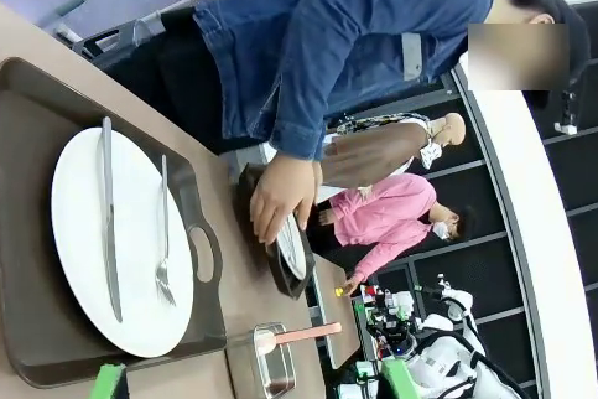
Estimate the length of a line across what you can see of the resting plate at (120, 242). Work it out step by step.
Actual size ≈ 25.0 cm
Edge pixels: (75, 135), (169, 350)
Size in the image = √((169 − 75)² + (350 − 135)²) = 235 px
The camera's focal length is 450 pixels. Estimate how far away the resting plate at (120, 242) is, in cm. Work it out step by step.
Distance from the camera = focal length × actual size ÷ size in the image = 450 × 25.0 ÷ 235 = 47.9 cm
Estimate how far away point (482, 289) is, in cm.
418.2
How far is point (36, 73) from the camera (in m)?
0.368
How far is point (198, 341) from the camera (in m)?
0.591
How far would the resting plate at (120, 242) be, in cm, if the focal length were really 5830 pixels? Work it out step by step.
Distance from the camera = focal length × actual size ÷ size in the image = 5830 × 25.0 ÷ 235 = 620.2 cm
